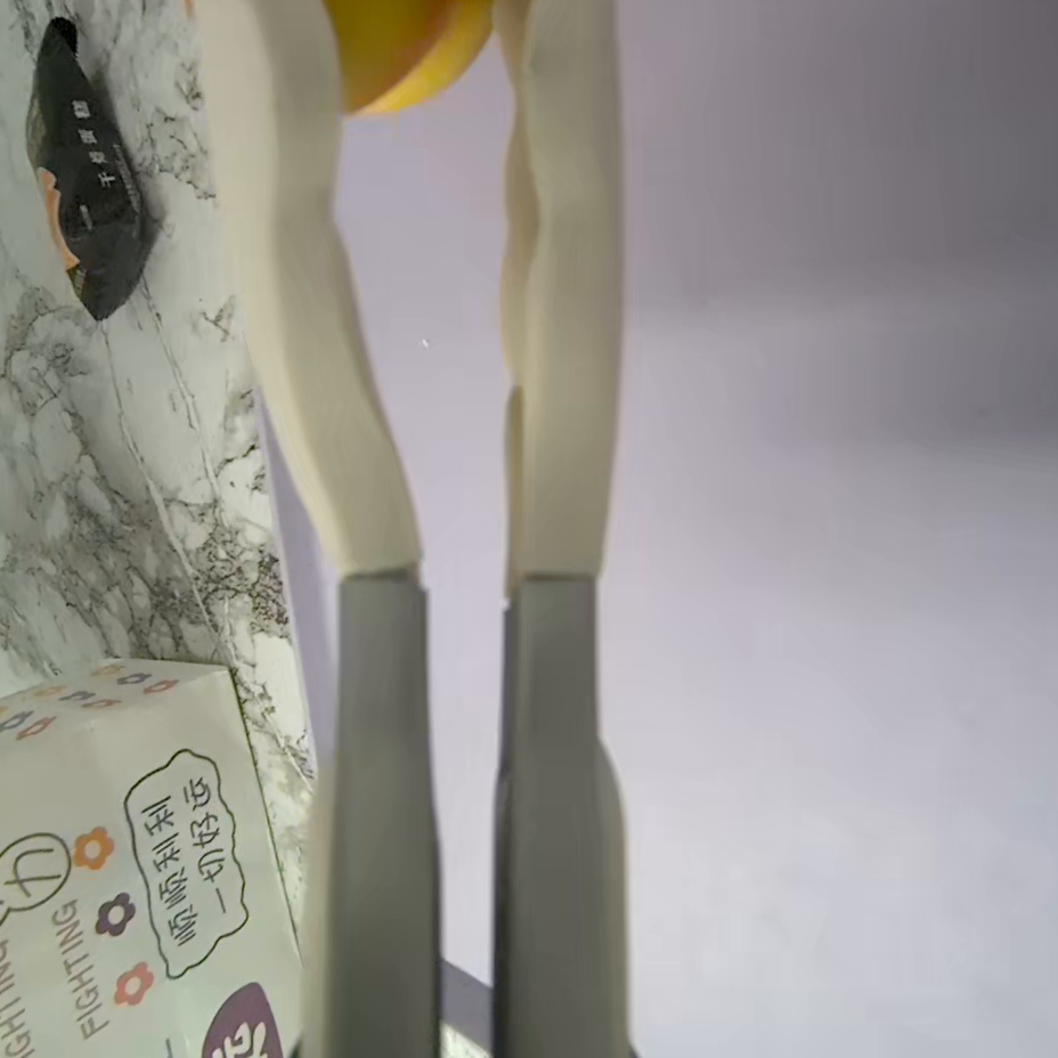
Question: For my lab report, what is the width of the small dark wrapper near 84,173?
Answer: about 3.0 cm

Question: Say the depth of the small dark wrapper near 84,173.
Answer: about 25.9 cm

